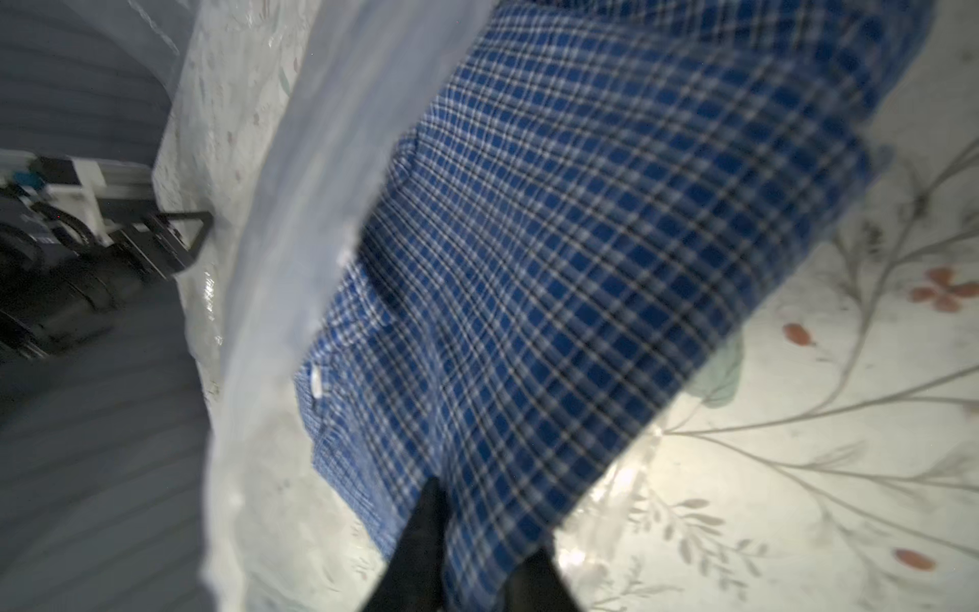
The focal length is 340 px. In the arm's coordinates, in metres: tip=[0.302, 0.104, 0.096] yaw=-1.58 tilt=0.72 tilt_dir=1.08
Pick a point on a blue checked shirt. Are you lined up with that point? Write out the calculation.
Blue checked shirt: pixel (572, 124)
Where the gripper would land, going straight down: (593, 393)
Offset right in the picture ≈ 0.010 m, after correcting for the viewing angle (in raw pixels, the point is left of the landing spot)
Offset up in the picture ≈ 0.096 m
Picture right, in the arm's axes = (cos(yaw), sin(yaw)) = (cos(-1.58), sin(-1.58)) = (-0.009, -1.000)
Picture up, in the arm's axes = (-sin(yaw), cos(yaw)) = (1.000, -0.009)
Move = offset right × picture right + offset up × picture up = 0.010 × (-0.009, -1.000) + 0.096 × (1.000, -0.009) = (0.096, -0.011) m
Goal = tip + move = (0.302, 0.104) + (0.096, -0.011) = (0.398, 0.093) m
Length of the move = √(0.096² + (-0.011)²) = 0.097 m
Lined up (within 0.02 m)? 0.097 ≥ 0.02, so no
